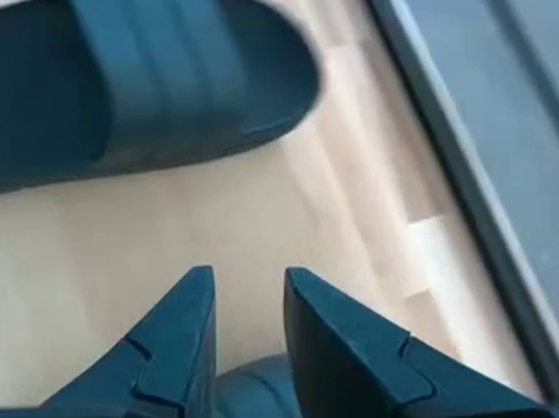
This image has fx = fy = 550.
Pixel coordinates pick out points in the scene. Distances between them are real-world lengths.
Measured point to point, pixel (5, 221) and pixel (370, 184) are twenty-nine centimetres apart.
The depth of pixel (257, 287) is forty-three centimetres.
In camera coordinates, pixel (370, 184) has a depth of forty-eight centimetres.
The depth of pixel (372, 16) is fifty-three centimetres.
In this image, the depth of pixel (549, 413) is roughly four centimetres.
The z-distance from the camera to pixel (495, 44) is one hundred seventy-nine centimetres.
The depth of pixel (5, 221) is thirty-eight centimetres.
